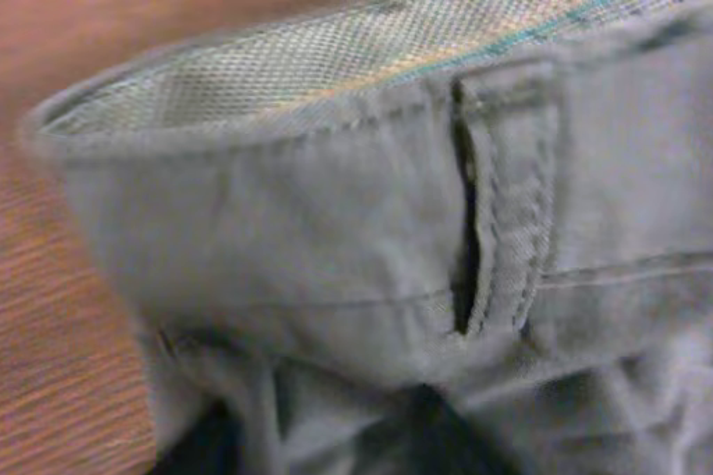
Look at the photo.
Q: What advance is still needed to bring the fingertips level with the waistband located at 305,209 (centimetres)? Just the number.
A: 3.3
Q: how far left-right is the waistband located at 305,209 relative to the hand
(Unit: centimetres) Just the number. Count right as positive.
A: -0.7
Q: Vertically, in the gripper's view, how far is the waistband located at 305,209 from the jaws' center line (centimetres)? Just the number. Use signs: + is up.
A: 3.3
